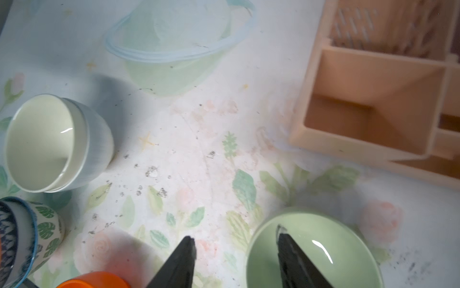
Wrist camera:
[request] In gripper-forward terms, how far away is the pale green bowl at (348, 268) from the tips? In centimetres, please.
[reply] 3.5 centimetres
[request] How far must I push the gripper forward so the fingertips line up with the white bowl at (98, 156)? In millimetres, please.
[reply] 131 millimetres
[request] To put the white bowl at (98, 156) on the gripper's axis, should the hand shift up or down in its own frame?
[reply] down
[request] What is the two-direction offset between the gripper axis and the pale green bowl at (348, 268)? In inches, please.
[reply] right 4.7 inches, then down 3.4 inches
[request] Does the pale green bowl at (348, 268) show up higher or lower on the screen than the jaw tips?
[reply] lower
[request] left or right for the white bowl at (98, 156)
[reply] left
